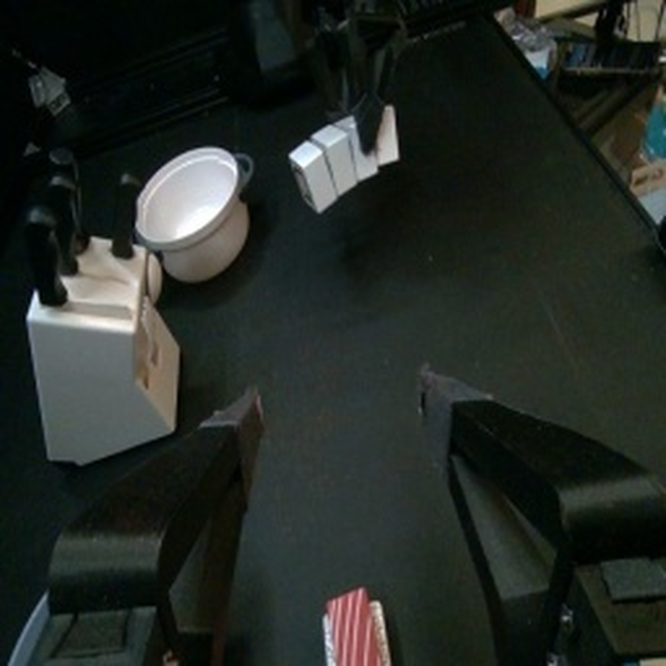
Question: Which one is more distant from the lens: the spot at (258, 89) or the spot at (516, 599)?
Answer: the spot at (258, 89)

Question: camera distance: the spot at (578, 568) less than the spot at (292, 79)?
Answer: yes

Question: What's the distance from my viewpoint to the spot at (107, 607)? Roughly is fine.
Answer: 7 cm

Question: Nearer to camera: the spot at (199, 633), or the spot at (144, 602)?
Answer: the spot at (144, 602)

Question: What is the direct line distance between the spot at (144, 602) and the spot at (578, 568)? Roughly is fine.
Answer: 8 cm

